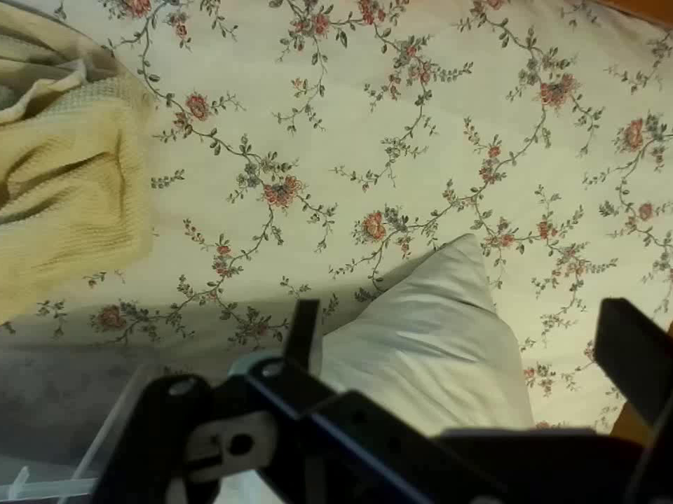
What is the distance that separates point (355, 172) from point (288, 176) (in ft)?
0.243

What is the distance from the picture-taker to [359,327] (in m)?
0.570

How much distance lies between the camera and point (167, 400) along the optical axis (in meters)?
0.105

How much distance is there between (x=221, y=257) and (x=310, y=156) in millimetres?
157

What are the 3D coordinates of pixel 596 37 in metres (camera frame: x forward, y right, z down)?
(0.545, 0.282, -0.233)

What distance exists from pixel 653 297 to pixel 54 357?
0.794 meters

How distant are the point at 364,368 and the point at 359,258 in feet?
0.501

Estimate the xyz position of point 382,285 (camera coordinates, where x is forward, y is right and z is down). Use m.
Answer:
(0.636, 0.057, 0.042)

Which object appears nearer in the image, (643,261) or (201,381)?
(201,381)

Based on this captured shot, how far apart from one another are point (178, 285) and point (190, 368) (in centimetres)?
12.4

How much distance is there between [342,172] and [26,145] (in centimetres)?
29.5

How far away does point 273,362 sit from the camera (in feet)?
0.385

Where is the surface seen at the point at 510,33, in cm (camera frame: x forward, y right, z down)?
(54.0, 18.5, -23.2)

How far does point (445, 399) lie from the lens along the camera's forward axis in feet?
1.732

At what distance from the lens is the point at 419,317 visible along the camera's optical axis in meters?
0.552

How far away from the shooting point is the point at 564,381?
0.727m

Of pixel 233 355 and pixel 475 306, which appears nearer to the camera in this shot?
pixel 475 306

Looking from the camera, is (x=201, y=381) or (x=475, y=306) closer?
(x=201, y=381)

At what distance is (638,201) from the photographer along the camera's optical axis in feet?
2.081

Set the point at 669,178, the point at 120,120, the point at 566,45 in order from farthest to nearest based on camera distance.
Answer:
1. the point at 669,178
2. the point at 566,45
3. the point at 120,120

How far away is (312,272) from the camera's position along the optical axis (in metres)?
0.620

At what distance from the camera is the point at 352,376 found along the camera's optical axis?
19.89 inches

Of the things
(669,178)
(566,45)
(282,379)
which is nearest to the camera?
(282,379)
